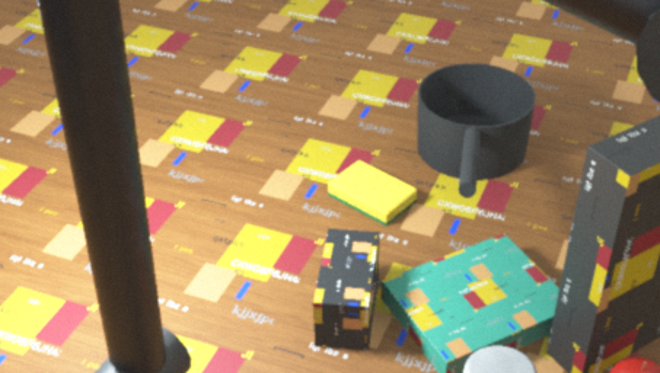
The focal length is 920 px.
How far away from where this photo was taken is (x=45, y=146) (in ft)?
4.63

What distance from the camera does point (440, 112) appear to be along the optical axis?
1.43 metres

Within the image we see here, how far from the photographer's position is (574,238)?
0.94 metres

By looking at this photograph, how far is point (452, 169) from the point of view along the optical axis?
1.32 metres

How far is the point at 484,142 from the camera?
127.7 centimetres

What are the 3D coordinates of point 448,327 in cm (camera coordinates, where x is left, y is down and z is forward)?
(-13.8, 16.4, 105.6)

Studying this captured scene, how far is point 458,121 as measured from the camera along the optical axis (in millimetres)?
1433

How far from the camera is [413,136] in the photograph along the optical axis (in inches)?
55.58

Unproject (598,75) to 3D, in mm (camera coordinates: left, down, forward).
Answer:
(-452, -188, 1537)

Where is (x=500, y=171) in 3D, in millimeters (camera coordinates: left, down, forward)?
(-247, -22, 1319)

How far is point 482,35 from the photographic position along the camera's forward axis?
164.8 centimetres

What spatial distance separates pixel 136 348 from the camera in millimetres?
826
